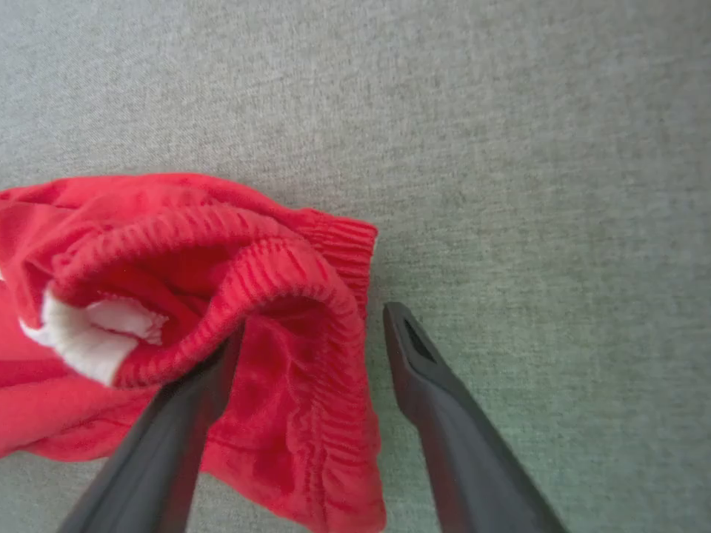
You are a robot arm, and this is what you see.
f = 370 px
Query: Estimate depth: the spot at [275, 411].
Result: Approximately 11.5 cm.
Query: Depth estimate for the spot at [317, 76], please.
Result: Approximately 13.0 cm.
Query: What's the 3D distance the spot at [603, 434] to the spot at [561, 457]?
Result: Approximately 1.2 cm.
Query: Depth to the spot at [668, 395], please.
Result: Approximately 9.9 cm.
